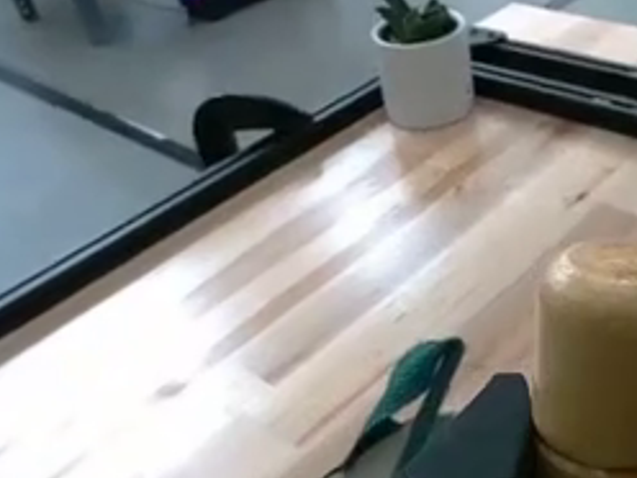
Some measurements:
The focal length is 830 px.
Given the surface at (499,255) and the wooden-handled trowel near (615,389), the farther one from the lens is the surface at (499,255).
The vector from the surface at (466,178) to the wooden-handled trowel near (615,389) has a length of 54.5 centimeters.
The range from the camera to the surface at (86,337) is 55.7 centimeters.
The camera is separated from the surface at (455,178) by 61.7 centimeters.
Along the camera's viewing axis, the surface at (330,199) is 63.0 centimeters out.
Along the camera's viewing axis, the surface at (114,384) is 51.3 centimeters out.
